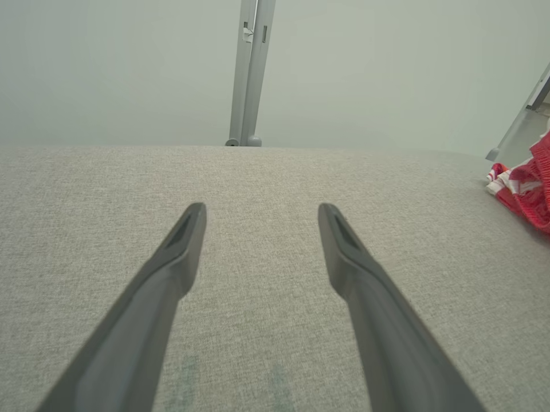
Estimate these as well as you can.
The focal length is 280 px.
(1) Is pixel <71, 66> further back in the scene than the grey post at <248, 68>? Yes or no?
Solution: No.
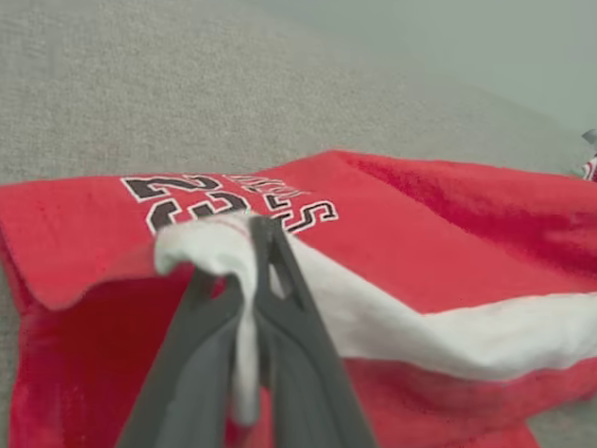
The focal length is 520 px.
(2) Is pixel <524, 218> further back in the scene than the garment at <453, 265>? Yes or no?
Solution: Yes.
